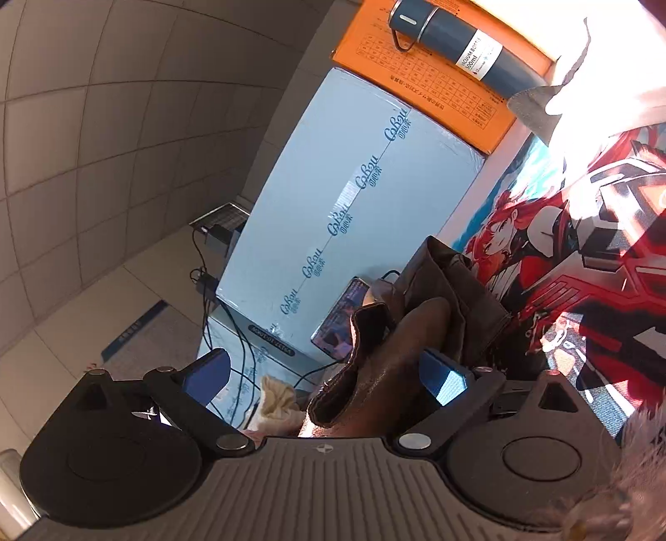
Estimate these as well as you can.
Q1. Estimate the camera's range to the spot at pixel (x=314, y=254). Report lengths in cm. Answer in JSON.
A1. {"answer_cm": 50.3}

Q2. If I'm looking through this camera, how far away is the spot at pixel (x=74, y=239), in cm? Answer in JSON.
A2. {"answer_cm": 188.2}

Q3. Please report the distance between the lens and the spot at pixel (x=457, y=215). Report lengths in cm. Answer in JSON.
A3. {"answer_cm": 40.2}

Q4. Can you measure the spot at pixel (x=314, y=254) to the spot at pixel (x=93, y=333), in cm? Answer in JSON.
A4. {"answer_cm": 255.9}

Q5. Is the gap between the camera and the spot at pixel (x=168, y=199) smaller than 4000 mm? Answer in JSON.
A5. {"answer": true}

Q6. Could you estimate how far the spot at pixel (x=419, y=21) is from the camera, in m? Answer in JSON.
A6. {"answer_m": 0.268}

